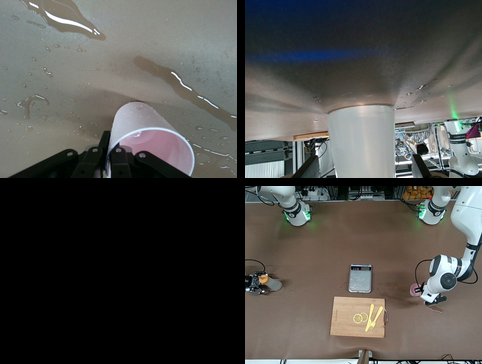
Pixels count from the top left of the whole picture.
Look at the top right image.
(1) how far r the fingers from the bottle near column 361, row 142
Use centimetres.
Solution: approx. 3.4 cm
